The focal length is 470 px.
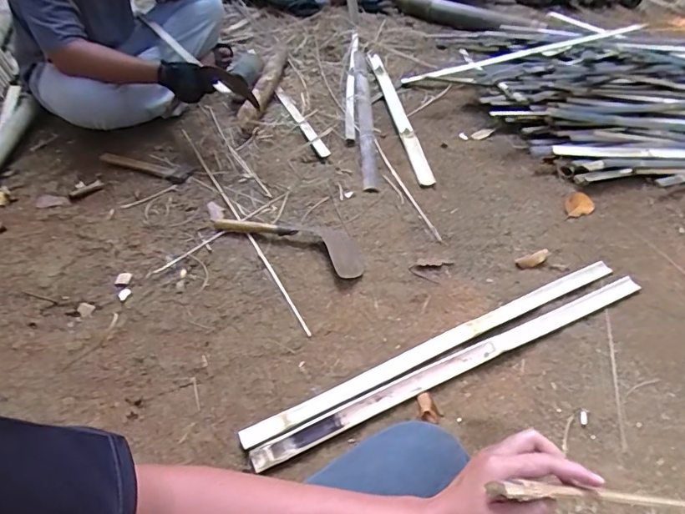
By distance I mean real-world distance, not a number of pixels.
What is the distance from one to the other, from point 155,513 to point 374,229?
2.873 ft

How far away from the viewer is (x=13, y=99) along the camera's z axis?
1580 millimetres

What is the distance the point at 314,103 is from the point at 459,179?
57.4 centimetres

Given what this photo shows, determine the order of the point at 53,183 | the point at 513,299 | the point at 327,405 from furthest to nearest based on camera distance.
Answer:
the point at 53,183 > the point at 513,299 > the point at 327,405

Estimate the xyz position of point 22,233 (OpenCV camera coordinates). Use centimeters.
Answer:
(-78.2, -5.8, 115.4)

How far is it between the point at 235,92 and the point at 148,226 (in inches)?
21.05

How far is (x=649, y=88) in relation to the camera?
1.58 m

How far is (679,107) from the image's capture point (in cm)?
155.4

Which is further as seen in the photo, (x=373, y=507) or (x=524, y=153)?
(x=524, y=153)

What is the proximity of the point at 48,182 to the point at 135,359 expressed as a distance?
26.83 inches

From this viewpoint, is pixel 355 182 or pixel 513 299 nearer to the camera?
pixel 513 299

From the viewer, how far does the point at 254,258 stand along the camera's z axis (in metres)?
1.09

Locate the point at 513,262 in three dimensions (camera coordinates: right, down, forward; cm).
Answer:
(40.4, 1.3, 111.8)

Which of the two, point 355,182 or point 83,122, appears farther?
point 83,122

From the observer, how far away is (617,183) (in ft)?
4.37

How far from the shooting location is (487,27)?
2075mm

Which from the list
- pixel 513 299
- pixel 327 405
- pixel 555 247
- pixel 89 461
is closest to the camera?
pixel 89 461

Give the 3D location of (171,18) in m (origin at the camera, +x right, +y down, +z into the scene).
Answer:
(-0.535, -0.747, 1.480)

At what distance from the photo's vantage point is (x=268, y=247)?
111.7 cm

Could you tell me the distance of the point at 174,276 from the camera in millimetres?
1047

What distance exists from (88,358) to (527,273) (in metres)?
0.94

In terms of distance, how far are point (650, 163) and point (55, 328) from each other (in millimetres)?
1567

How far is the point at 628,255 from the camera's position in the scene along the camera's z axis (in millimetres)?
1161
